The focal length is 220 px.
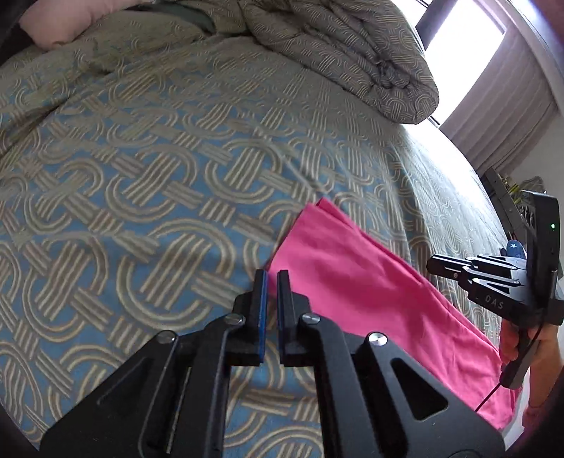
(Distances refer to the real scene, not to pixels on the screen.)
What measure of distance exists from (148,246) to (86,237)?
0.169ft

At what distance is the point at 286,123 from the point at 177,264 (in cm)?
22.8

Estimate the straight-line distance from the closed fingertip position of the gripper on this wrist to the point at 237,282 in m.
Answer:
0.027

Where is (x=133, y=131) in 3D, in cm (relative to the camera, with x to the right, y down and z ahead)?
(-14.6, -9.8, 18.0)

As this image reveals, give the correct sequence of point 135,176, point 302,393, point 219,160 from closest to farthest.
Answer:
1. point 302,393
2. point 135,176
3. point 219,160

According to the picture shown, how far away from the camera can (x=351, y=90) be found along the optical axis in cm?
47.9

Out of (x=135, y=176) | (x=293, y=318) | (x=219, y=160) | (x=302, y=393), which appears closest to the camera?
(x=293, y=318)

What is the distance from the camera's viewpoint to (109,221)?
127 millimetres

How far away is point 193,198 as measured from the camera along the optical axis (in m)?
0.166

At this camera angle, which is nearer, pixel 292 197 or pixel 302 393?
pixel 302 393

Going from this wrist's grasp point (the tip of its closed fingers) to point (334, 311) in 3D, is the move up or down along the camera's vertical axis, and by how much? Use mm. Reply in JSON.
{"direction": "down", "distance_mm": 30}

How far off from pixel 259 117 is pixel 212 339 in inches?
10.40

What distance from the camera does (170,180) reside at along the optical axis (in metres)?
0.167

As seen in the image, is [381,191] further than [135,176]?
Yes

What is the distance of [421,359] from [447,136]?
2.480 meters

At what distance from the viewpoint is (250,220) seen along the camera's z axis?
0.570 ft

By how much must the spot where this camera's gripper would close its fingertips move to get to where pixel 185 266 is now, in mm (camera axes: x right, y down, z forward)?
(-58, -7, 4)

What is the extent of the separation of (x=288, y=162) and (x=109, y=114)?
225 mm

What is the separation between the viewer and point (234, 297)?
13.6cm

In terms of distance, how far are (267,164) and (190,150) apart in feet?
0.256

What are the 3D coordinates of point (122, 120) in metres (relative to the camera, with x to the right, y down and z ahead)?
(-0.170, -0.117, 0.181)

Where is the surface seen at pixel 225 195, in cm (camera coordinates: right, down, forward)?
(-3.9, -2.4, 17.9)

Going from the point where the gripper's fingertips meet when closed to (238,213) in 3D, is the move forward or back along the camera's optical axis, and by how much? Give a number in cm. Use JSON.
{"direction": "forward", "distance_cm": 4.3}

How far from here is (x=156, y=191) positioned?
0.513 feet

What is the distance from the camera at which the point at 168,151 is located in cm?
18.2

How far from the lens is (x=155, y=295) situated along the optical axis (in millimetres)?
117

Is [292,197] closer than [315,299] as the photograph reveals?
No
